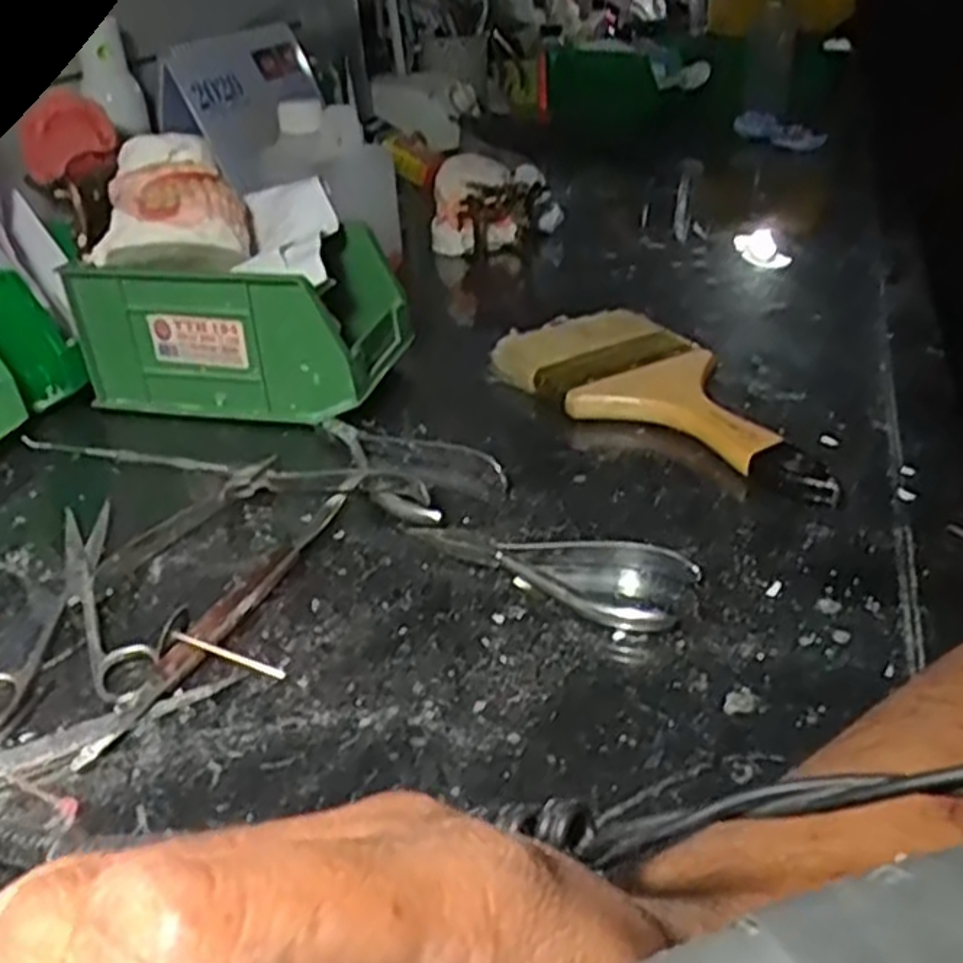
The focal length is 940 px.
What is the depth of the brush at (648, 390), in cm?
51.1
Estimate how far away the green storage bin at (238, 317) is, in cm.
55.8
